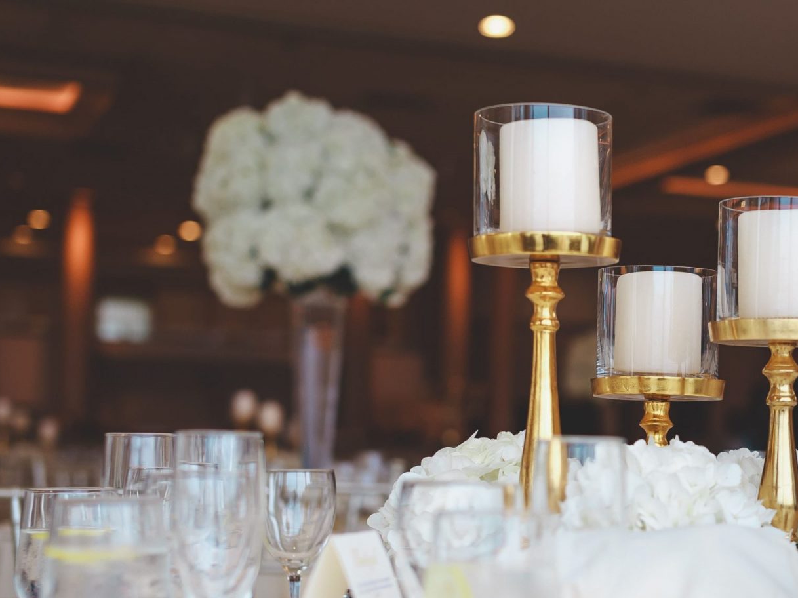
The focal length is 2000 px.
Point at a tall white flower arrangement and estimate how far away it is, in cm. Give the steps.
Pixel: (312, 204)
Opposite edges: (196, 180), (430, 231)
Apparent span = √((430 − 196)² + (231 − 180)²) = 239 px
Real span ≈ 35.6 cm
Depth = focal length × real span / apparent span = 2000 × 35.6 / 239 = 297.9 cm
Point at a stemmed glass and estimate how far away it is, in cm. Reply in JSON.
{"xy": [576, 505], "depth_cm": 116.0}
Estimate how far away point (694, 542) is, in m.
1.187
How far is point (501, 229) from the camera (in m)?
1.361
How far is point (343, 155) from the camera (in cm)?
296.2
